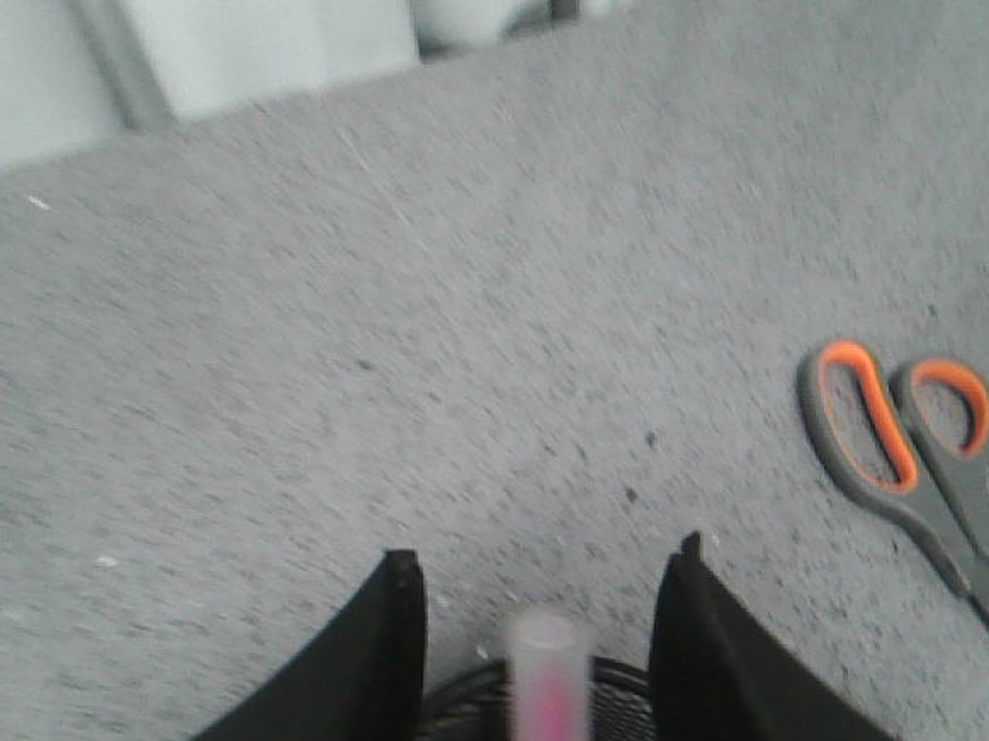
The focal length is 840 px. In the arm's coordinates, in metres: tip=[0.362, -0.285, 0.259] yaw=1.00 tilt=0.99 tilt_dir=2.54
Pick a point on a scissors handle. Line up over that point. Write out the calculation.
Scissors handle: pixel (908, 500)
Spot straight below the gripper: (516, 716)
Gap right in the picture ≈ 0.143 m
Gap up in the picture ≈ 0.101 m
Picture right, in the arm's axes = (cos(yaw), sin(yaw)) = (cos(1.00), sin(1.00)) = (0.540, 0.841)
Picture up, in the arm's axes = (-sin(yaw), cos(yaw)) = (-0.841, 0.540)
Move = gap right * picture right + gap up * picture up = 0.143 * (0.540, 0.841) + 0.101 * (-0.841, 0.540) = (-0.008, 0.175) m
Target = tip + move = (0.362, -0.285) + (-0.008, 0.175) = (0.354, -0.110) m
Length of the move = sqrt((-0.008)^2 + 0.175^2) = 0.175 m
Lined up to begin with (within 0.02 m)? 0.175 >= 0.02, so no
